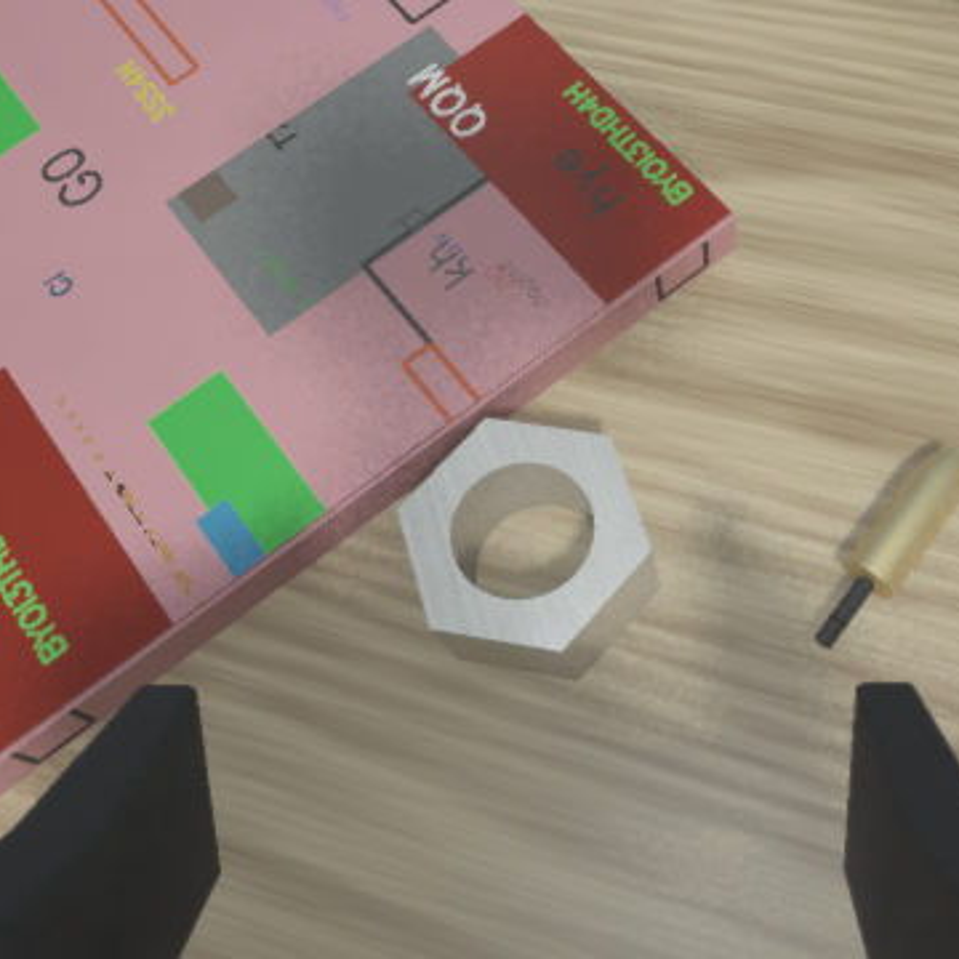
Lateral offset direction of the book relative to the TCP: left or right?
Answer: left
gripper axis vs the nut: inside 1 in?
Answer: Yep.
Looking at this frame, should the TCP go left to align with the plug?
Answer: Nope.
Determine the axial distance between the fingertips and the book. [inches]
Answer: 4.9
